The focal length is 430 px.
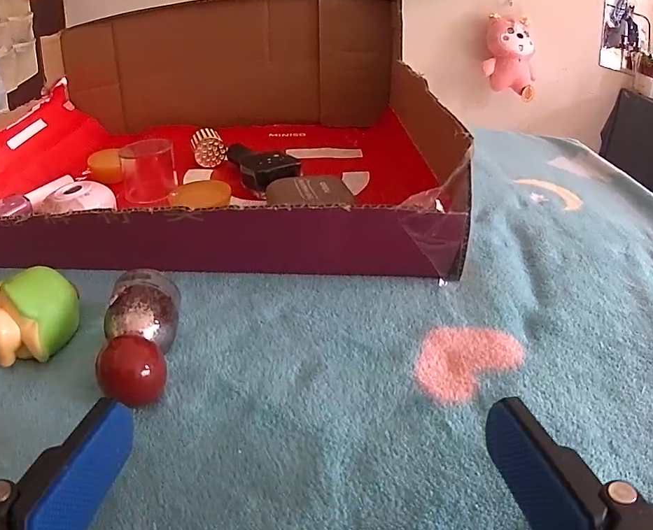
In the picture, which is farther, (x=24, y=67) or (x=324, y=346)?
(x=24, y=67)

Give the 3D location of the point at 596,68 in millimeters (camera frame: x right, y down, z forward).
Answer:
(859, -627, 1057)

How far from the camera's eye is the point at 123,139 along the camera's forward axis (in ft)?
1.318

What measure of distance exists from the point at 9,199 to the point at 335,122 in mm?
303

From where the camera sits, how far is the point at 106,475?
8.5 centimetres

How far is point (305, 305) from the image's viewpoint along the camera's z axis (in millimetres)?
190

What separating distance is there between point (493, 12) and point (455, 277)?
1.183m

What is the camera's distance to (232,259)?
202 mm

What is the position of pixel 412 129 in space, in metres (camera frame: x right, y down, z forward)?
(0.063, -0.100, 0.299)

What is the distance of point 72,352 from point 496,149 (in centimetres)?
41.0

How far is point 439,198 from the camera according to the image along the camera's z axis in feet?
0.569

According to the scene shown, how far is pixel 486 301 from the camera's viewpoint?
0.632 feet

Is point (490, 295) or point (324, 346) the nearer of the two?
point (324, 346)

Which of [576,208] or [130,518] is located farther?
[576,208]

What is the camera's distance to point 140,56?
37.3cm

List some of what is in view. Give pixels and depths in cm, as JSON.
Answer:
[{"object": "teal blanket", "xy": [376, 492], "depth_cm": 11.5}]

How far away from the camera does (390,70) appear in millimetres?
379

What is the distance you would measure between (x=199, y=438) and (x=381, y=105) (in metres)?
0.362
